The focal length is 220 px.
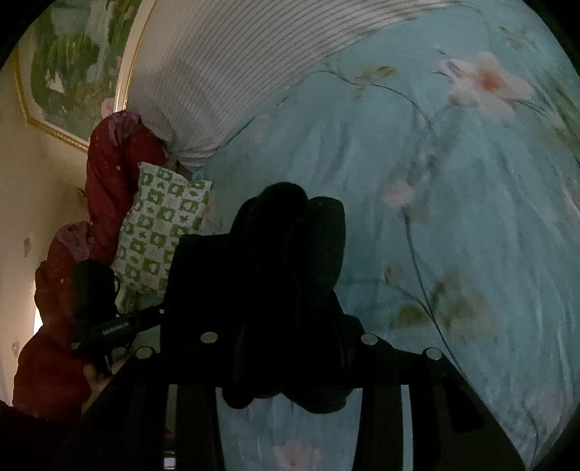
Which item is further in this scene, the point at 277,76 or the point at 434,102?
the point at 277,76

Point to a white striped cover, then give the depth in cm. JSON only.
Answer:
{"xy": [224, 73], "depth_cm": 34.3}

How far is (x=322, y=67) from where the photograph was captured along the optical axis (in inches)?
11.34

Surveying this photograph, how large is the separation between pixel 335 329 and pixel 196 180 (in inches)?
22.56

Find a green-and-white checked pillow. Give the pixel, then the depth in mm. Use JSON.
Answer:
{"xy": [162, 225], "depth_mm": 496}

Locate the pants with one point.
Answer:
[286,283]

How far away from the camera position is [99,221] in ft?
1.385

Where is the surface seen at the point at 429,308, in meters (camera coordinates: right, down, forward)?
(0.098, 0.047, 0.126)

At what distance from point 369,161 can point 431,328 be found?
0.535 ft

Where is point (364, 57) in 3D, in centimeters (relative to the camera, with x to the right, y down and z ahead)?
(10.4, -24.3, 21.0)

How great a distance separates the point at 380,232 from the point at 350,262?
1.48 inches

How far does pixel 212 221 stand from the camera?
1.547 feet

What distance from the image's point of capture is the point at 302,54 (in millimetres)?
294

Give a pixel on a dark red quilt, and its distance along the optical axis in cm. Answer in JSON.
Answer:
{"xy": [108, 174], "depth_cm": 42.2}

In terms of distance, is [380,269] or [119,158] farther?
[119,158]

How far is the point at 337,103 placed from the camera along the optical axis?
0.832ft

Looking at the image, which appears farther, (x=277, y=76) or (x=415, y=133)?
(x=277, y=76)

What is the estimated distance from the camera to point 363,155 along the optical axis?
0.212 metres

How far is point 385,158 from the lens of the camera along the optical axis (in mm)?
189

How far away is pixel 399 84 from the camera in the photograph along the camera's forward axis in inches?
7.01

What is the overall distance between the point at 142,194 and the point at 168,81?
0.288 metres
